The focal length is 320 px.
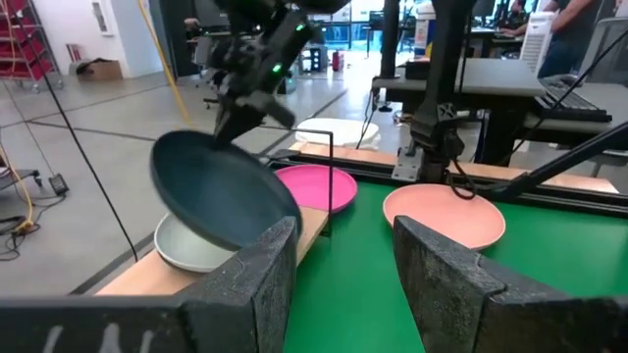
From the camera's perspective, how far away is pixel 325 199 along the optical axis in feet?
2.030

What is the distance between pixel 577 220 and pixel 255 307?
0.686m

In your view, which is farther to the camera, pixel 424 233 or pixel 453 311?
pixel 424 233

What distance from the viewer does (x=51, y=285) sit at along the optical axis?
63.84 inches

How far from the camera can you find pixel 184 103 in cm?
439.6

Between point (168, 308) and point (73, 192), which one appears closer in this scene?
point (168, 308)

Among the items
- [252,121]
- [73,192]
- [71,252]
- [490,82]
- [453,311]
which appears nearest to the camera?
[453,311]

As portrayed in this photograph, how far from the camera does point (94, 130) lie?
11.972 ft

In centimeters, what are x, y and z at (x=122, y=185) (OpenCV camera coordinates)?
(-154.0, 4.8, 249.8)

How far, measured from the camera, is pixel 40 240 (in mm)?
1957

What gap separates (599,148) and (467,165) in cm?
25.0

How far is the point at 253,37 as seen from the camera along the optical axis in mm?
388

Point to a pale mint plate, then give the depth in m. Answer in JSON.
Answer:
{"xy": [187, 248], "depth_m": 0.457}

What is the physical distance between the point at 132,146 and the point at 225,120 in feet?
10.815

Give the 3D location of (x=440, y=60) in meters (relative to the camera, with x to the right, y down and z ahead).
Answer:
(0.218, -0.210, 0.555)

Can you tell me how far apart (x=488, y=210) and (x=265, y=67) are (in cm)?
43.9

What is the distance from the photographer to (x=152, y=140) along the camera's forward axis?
10.852ft

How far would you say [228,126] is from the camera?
1.389ft
